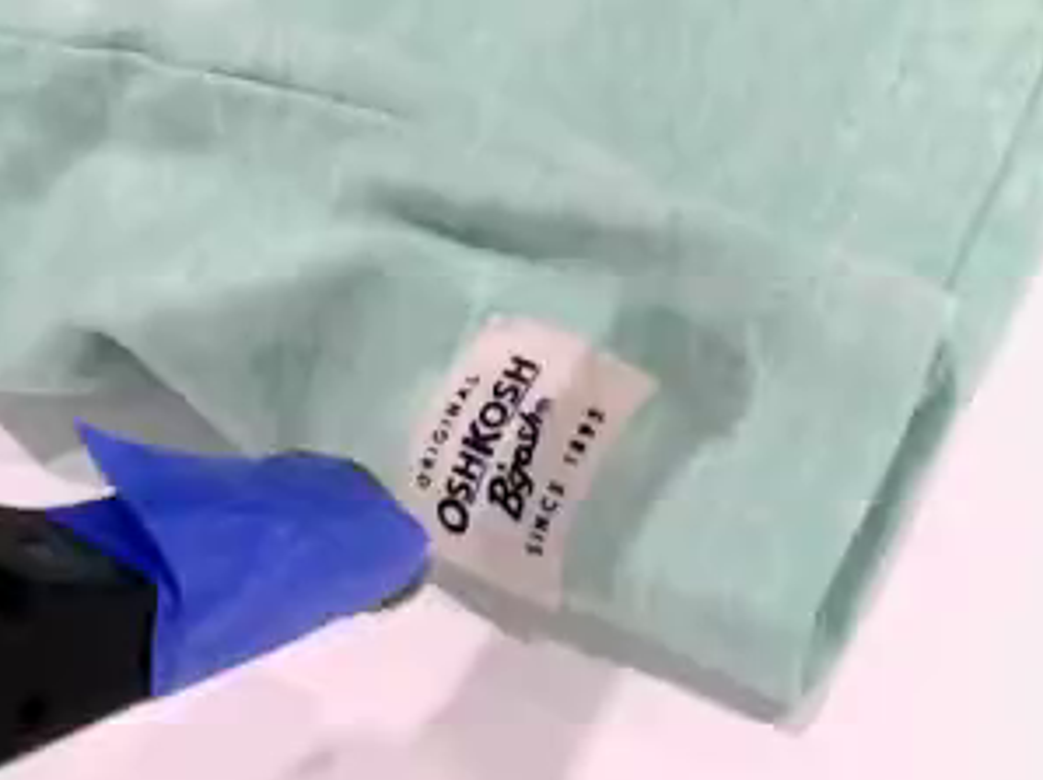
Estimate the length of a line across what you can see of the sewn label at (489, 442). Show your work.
True size: about 1.7 cm
Edge pixels: (429, 416), (589, 487)
Size in the image = sqrt((589 - 429)^2 + (487 - 416)^2) = 175 px
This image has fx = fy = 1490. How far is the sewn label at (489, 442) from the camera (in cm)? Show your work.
Distance from the camera = focal length * true size / size in the image = 1490 * 1.7 / 175 = 14.5 cm
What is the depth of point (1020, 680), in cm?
12.9
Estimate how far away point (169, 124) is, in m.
0.164
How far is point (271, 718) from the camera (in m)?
0.154
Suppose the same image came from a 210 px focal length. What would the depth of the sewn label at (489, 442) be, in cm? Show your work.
Distance from the camera = focal length * true size / size in the image = 210 * 1.7 / 175 = 2.0 cm
